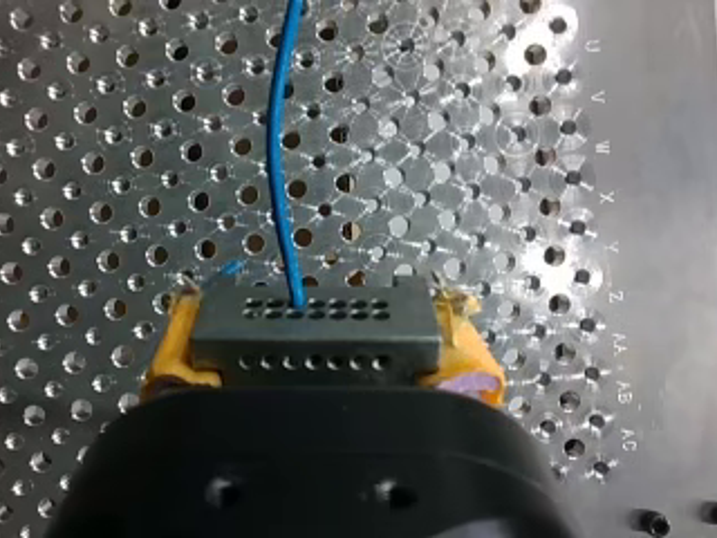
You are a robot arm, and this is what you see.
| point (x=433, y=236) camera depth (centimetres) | 27.5 |
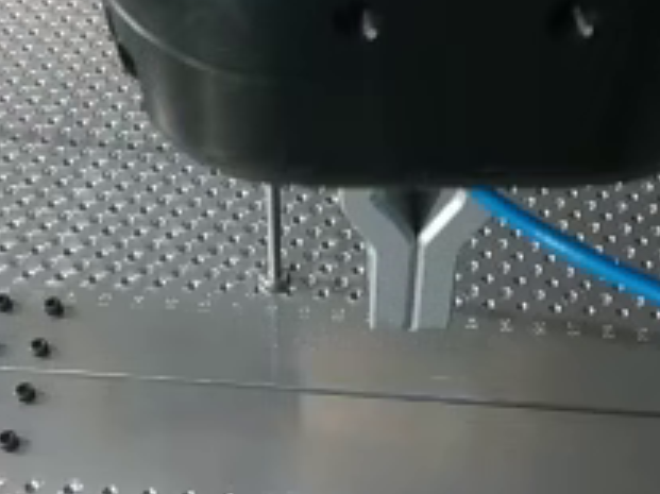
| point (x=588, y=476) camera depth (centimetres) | 50.9 |
